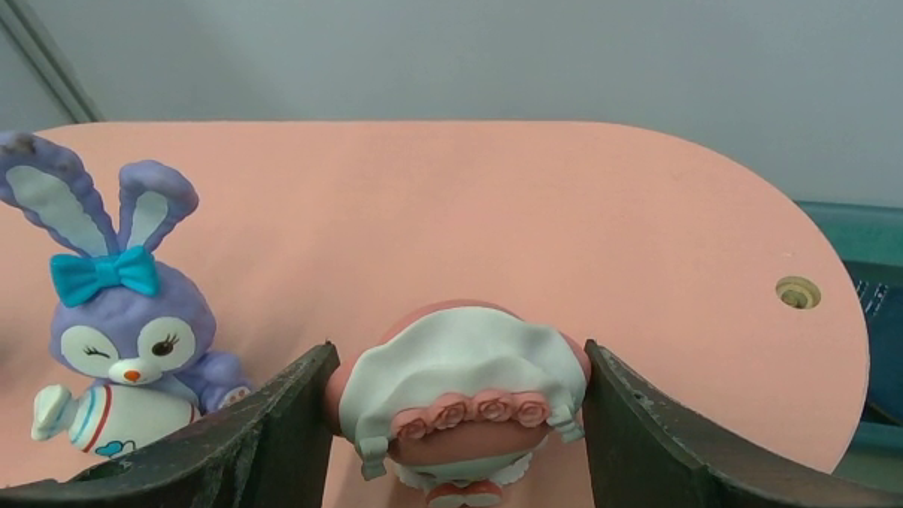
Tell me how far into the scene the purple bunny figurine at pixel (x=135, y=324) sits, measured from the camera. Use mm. around 138 mm
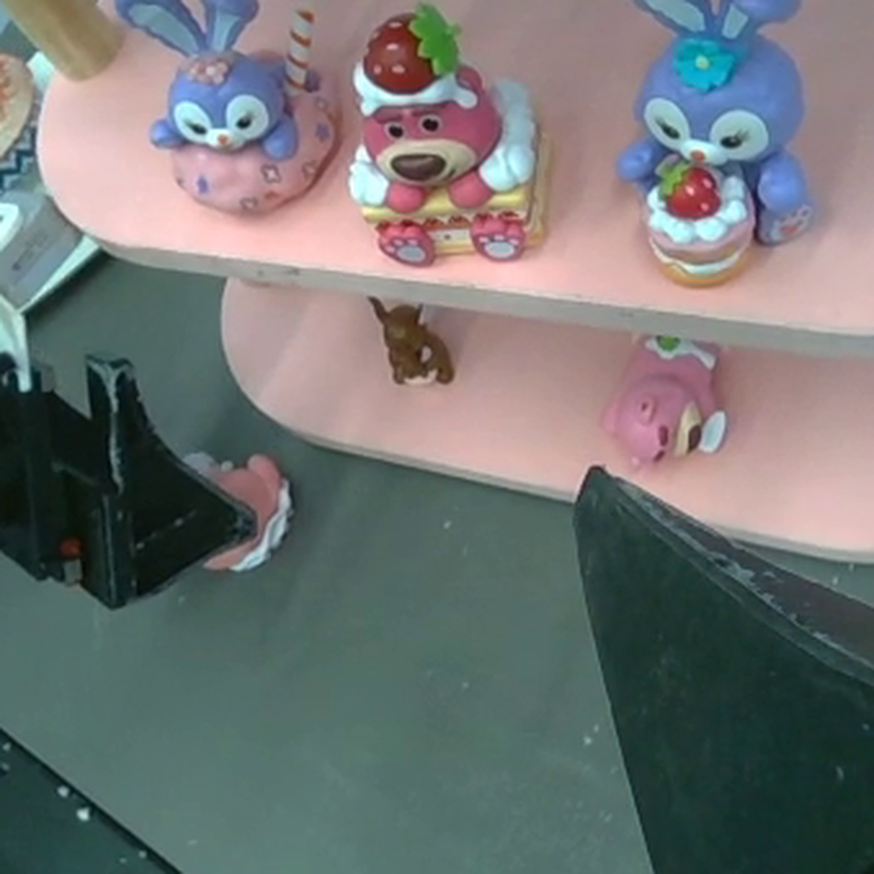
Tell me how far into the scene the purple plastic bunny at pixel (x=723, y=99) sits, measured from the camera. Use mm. around 225 mm
